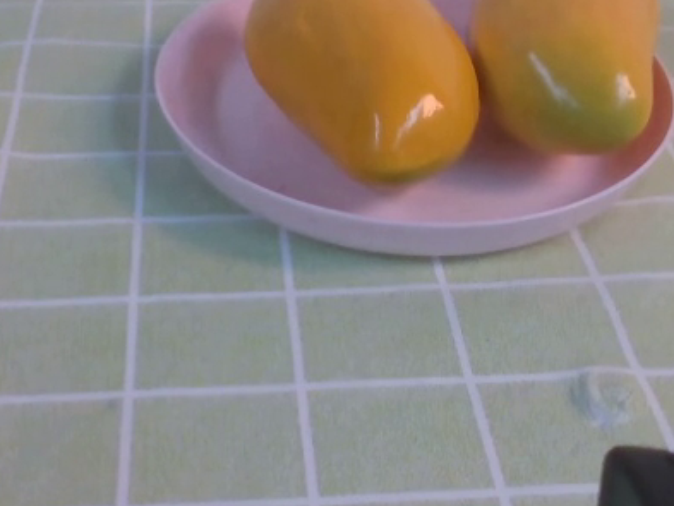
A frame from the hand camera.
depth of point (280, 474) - 26.4 centimeters
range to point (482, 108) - 38.9 centimeters
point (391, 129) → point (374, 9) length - 4.8 centimeters
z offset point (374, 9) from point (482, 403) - 5.8 centimeters
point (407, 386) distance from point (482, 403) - 2.1 centimeters
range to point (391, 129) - 32.1 centimeters
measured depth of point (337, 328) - 30.8 centimeters
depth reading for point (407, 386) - 29.1 centimeters
